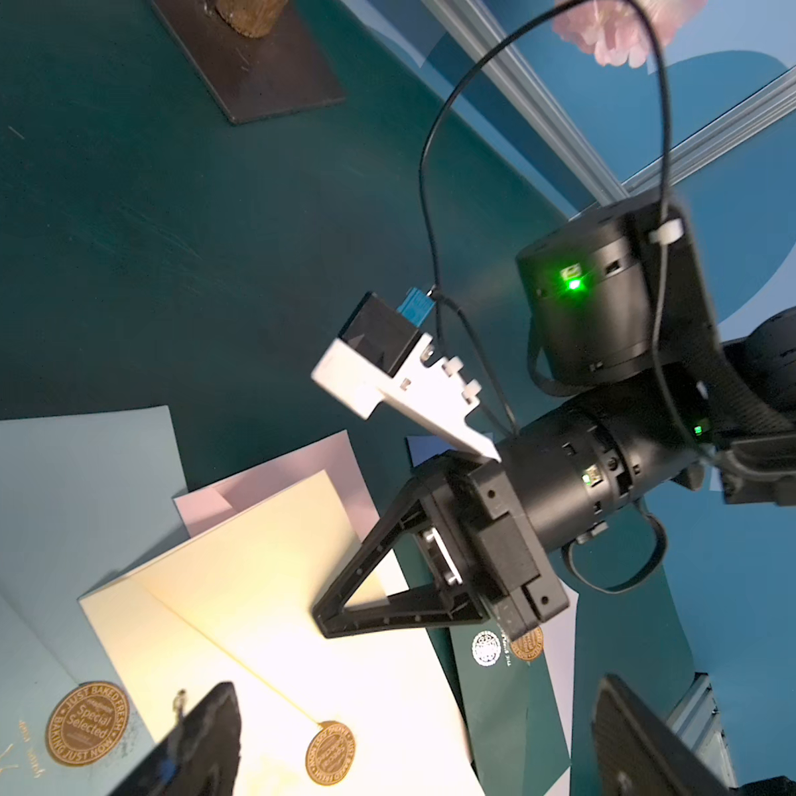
If the round gold seal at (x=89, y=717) stays put, which way does the cream envelope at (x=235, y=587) go to reach it, right or left?
Answer: left
Considering only vertical motion in the image, which direction moves the gripper away from the round gold seal?
Answer: up
To put the cream envelope at the round gold seal, which way in the frame must it move? Answer with up or down.
Answer: down
